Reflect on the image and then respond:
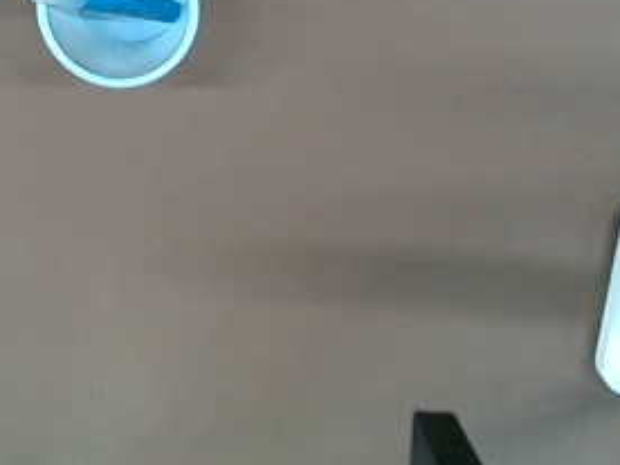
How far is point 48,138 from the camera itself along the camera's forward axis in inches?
22.96

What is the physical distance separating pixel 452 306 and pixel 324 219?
12.2 centimetres

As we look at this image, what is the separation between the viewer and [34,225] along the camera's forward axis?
60.9 cm

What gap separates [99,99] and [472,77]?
255mm

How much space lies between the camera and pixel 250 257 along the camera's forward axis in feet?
2.095

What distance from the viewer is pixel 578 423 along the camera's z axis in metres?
0.731

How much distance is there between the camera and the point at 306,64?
0.583 metres

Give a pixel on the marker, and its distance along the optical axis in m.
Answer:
(126, 1), 0.491 m

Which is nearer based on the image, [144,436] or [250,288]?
[250,288]

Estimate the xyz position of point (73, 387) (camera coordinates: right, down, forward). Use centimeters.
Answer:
(-18.1, 11.7, 66.8)

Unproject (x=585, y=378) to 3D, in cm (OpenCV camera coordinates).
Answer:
(21.0, 11.0, 71.4)

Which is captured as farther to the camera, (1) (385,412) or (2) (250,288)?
(1) (385,412)

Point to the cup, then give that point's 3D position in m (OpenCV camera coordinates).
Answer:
[140,55], at (-0.104, -0.109, 0.520)

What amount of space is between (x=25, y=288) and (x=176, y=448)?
0.177m

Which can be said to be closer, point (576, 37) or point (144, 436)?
point (576, 37)

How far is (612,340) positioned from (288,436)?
254mm

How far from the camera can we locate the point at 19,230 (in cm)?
60.9

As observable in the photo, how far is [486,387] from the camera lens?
2.321 ft

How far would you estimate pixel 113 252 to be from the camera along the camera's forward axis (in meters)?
0.625
